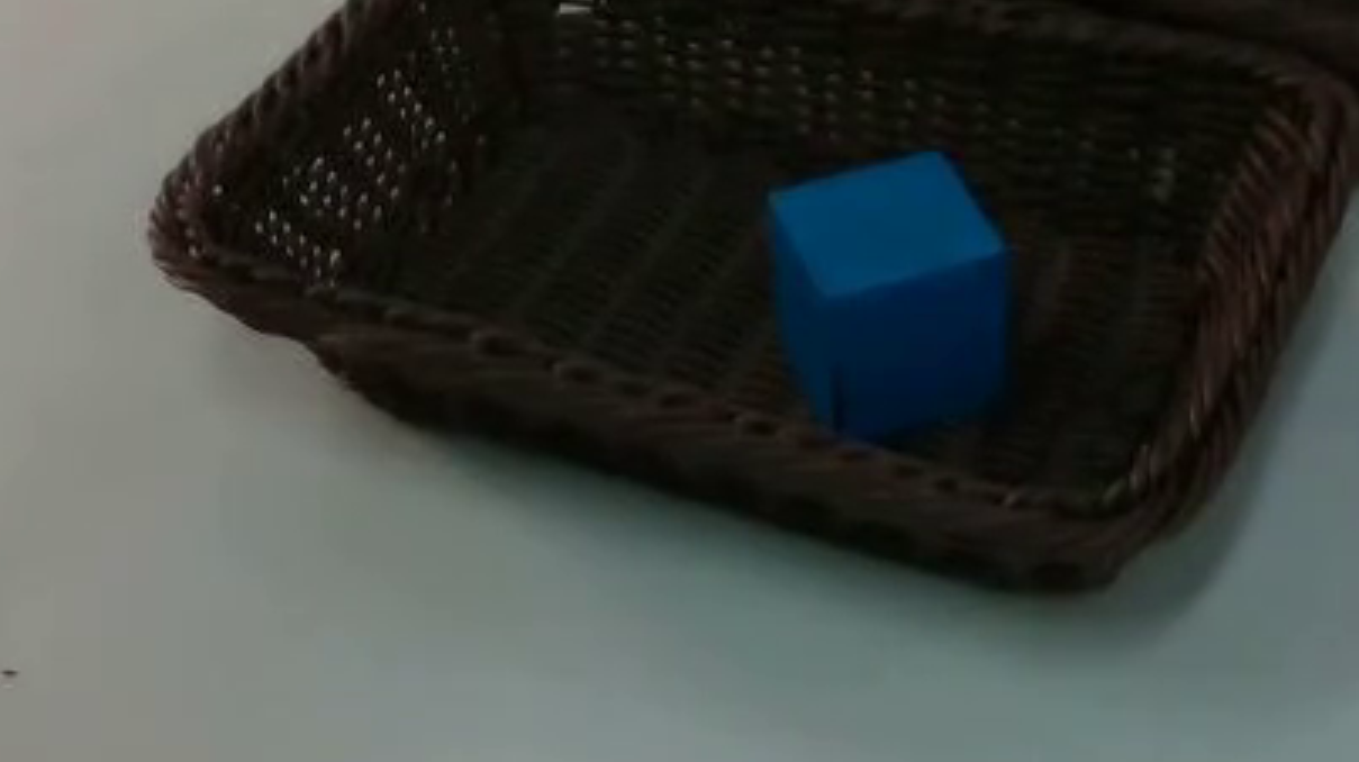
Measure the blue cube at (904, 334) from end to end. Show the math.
True size ~ 6.7 cm
Opposite edges: (864, 171), (926, 423)
Size in pixels = sqrt((926 - 864)**2 + (423 - 171)**2) = 260 px
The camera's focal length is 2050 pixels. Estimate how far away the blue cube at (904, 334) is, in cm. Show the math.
Depth = focal length * true size / size in pixels = 2050 * 6.7 / 260 = 52.8 cm
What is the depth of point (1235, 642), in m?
0.513
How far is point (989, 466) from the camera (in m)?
0.537
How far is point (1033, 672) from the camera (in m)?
0.509
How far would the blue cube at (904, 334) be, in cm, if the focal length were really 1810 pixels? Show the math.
Depth = focal length * true size / size in pixels = 1810 * 6.7 / 260 = 46.6 cm
